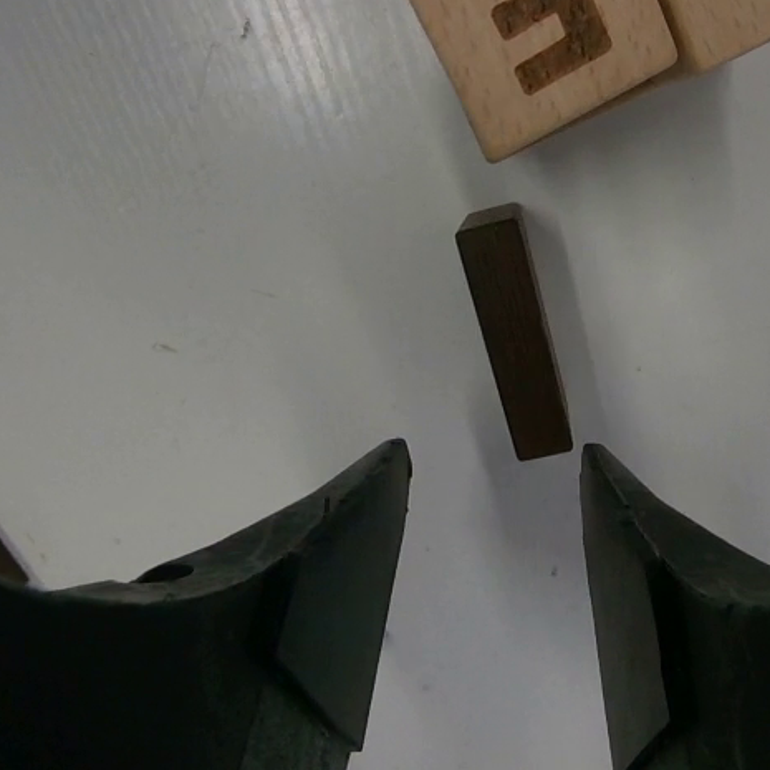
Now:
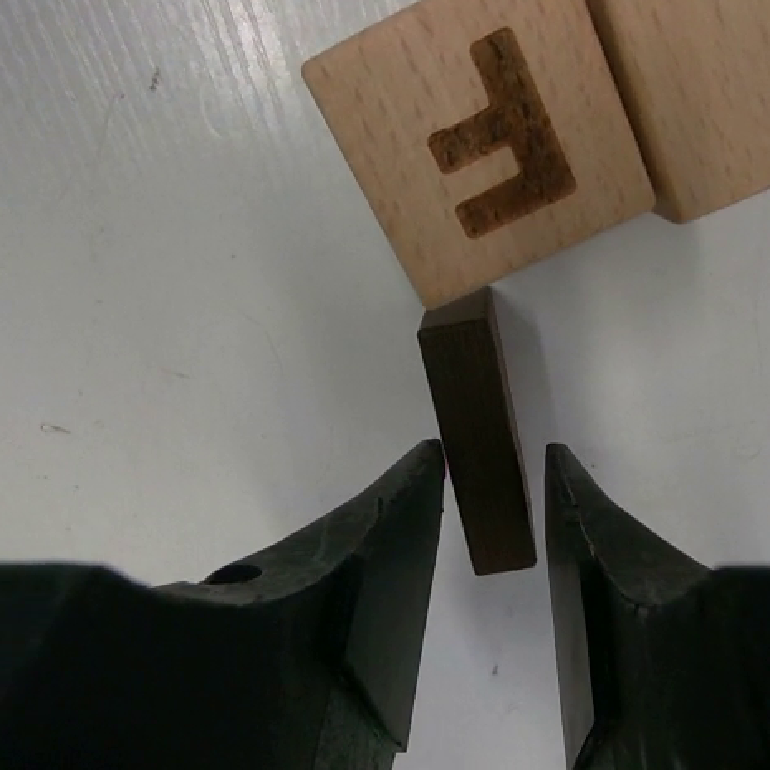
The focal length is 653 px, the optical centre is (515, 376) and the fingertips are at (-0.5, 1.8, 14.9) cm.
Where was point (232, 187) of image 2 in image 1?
[312, 121]
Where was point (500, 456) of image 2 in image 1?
[535, 346]
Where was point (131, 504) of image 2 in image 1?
[227, 417]
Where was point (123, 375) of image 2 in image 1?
[221, 296]
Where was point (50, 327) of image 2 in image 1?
[161, 255]
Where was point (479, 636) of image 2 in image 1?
[534, 535]
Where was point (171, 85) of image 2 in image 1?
[259, 32]
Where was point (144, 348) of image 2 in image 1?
[239, 271]
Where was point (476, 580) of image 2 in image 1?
[520, 466]
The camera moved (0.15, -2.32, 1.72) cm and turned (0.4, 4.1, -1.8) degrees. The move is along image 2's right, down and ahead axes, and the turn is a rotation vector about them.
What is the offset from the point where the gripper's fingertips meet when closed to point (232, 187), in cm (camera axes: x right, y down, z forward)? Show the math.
Match in image 1: (312, 121)
Lens distortion: small
Without the rotation = (312, 121) rotated by (-0.4, -4.1, 1.8) degrees = (268, 113)
Disparity in y = 113 − 187 = -74 px
Pixels from centre = 113 − 376 = -263 px
Depth = (focal length × move down − pixels from centre × move ahead) ÷ disparity = (653 × (-2.32) − (-263) × 1.72) ÷ (-74) = (-1514.96 − (-452.36)) ÷ (-74) = -1062.6 ÷ (-74) = 14.4 cm
Right of the camera = (x − centre x) × depth ÷ focal length = (232 − 515) × 14.4 ÷ 653 = -6.2 cm
Down from the camera = (y − centre y) × depth ÷ focal length = (187 − 376) × 14.4 ÷ 653 = -4.2 cm
From the fingertips = (right, down, depth) − fingertips = (-6.2, -4.2, 14.4) − (-0.5, 1.8, 14.9) = (-5.7, -6.0, -0.5) cm
Between the fingers? no
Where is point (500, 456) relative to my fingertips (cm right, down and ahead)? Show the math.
Match in image 1: (535, 346)
Lens distortion: small
Without the rotation = (535, 346) rotated by (-0.4, -4.1, 1.8) degrees = (489, 350)
Disparity in y = 350 − 456 = -106 px
Pixels from centre = 350 − 376 = -26 px
Depth = (focal length × move down − pixels from centre × move ahead) ÷ disparity = (653 × (-2.32) − (-26) × 1.72) ÷ (-106) = (-1514.96 − (-44.72)) ÷ (-106) = -1470.24 ÷ (-106) = 13.9 cm
Right of the camera = (x − centre x) × depth ÷ focal length = (500 − 515) × 13.9 ÷ 653 = -0.3 cm
Down from the camera = (y − centre y) × depth ÷ focal length = (456 − 376) × 13.9 ÷ 653 = 1.7 cm
From the fingertips = (right, down, depth) − fingertips = (-0.3, 1.7, 13.9) − (-0.5, 1.8, 14.9) = (0.2, -0.1, -1.0) cm
Between the fingers? yes
